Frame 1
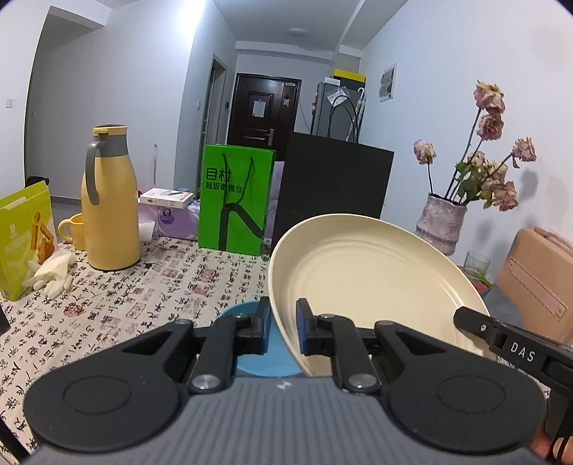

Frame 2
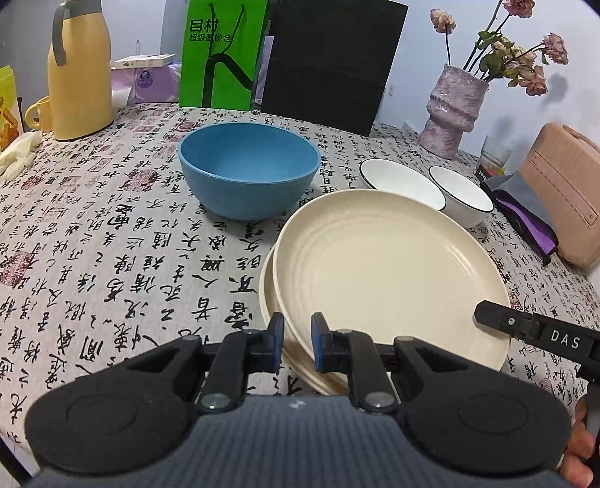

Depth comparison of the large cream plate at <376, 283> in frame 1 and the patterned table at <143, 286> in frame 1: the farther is the patterned table.
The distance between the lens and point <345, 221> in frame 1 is 24.6 centimetres.
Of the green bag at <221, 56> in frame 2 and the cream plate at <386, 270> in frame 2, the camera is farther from the green bag.
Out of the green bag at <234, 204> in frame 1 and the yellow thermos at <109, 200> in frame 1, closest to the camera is the yellow thermos.
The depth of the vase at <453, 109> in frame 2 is 55.9 centimetres.
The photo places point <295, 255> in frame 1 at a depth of 20.9 centimetres.
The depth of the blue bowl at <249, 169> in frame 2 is 35.6 centimetres.
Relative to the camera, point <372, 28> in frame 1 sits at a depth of 236.4 centimetres.
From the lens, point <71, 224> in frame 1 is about 55.5 centimetres away.
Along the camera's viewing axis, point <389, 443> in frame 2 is 4.4 centimetres out.
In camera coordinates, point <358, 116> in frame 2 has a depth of 58.3 centimetres.
